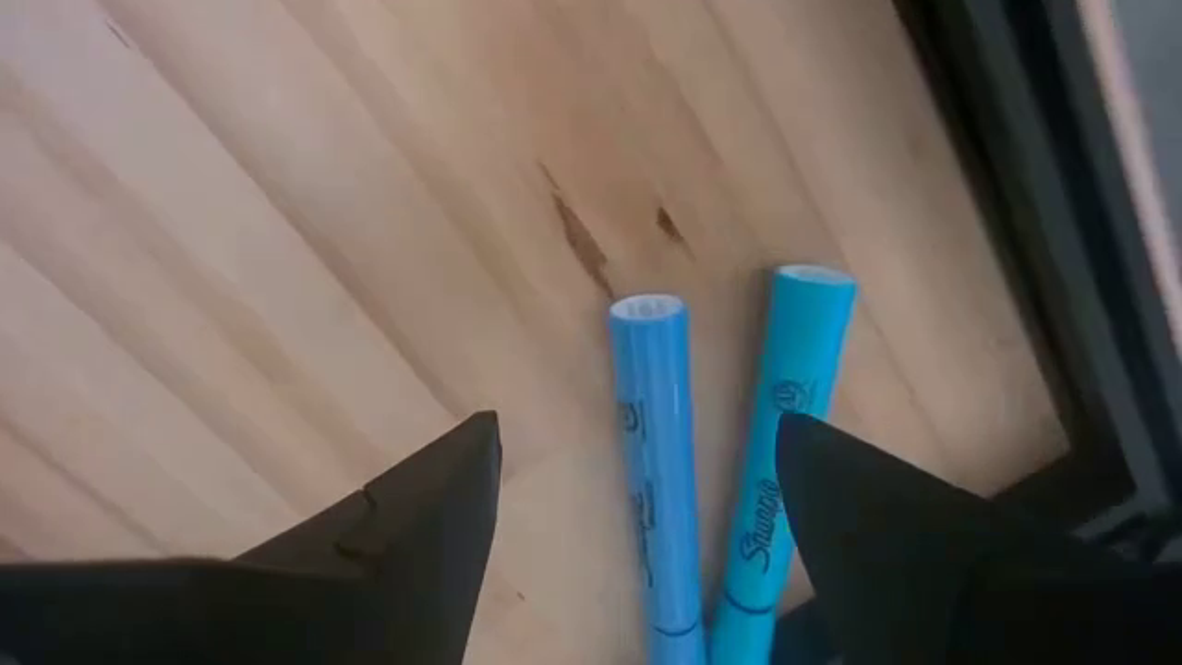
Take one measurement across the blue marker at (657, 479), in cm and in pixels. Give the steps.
Real span ≈ 1.6 cm
Edge pixels: (628, 481), (693, 478)
Span in the image = sqrt((693 - 628)^2 + (481 - 478)^2) = 65 px
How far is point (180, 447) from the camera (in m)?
0.15
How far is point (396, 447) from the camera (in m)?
0.15
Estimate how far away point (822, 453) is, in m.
0.09
